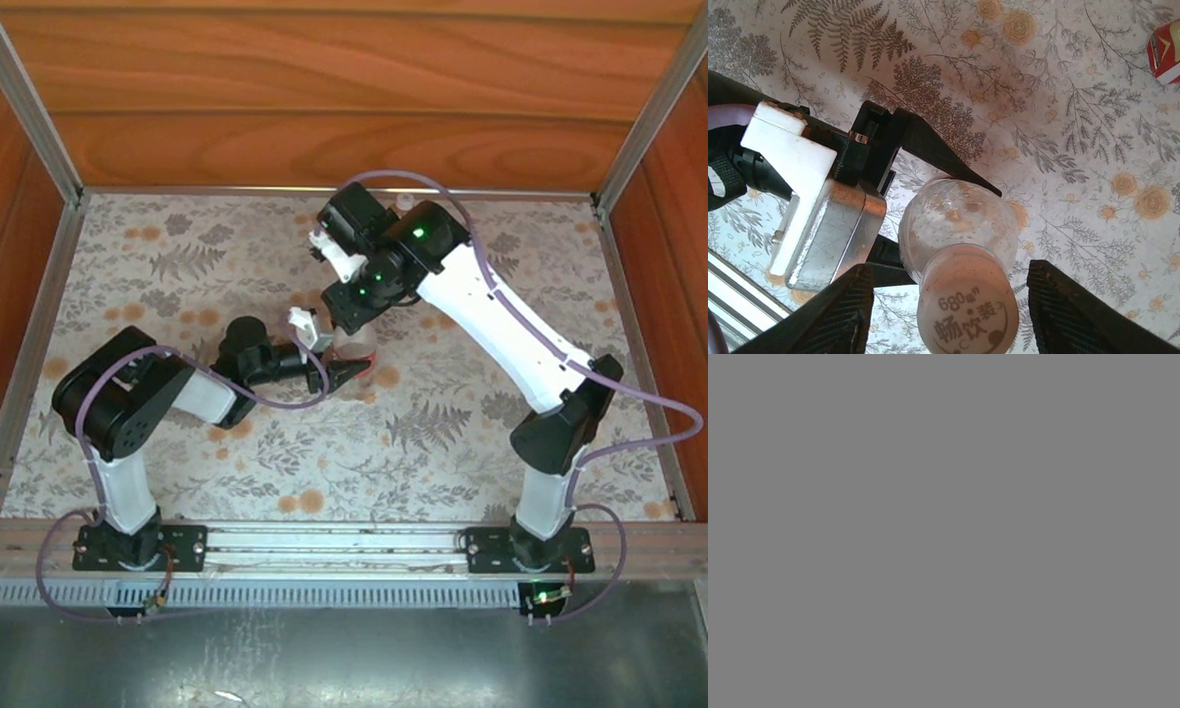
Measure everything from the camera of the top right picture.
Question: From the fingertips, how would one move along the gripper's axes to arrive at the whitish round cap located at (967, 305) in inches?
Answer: 0.2 inches to the right, 0.4 inches down, 0.2 inches back

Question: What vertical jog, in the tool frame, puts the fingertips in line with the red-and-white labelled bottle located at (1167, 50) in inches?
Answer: 2.3 inches up

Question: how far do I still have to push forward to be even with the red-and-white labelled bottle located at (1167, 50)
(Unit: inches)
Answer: About 10.0 inches

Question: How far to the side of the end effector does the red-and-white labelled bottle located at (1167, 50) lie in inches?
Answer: 9.0 inches to the right

